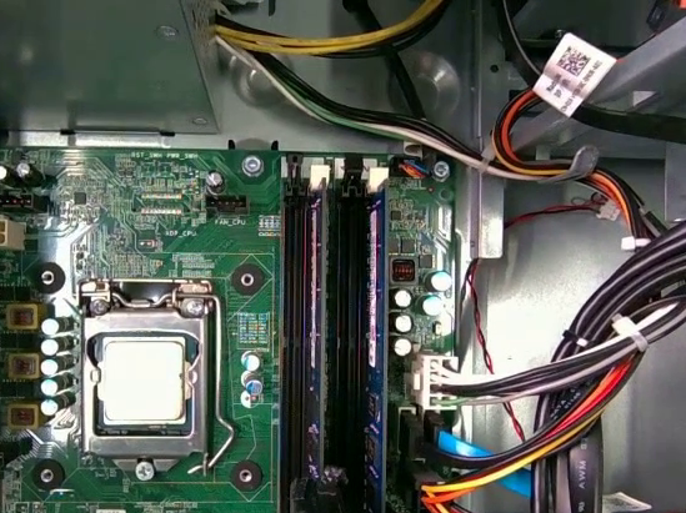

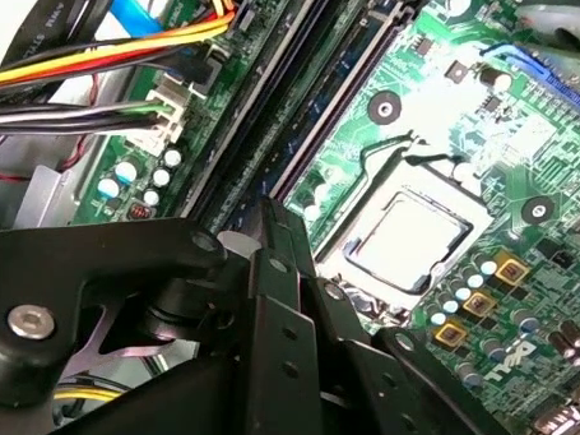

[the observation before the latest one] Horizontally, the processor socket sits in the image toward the left.
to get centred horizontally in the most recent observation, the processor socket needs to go left.
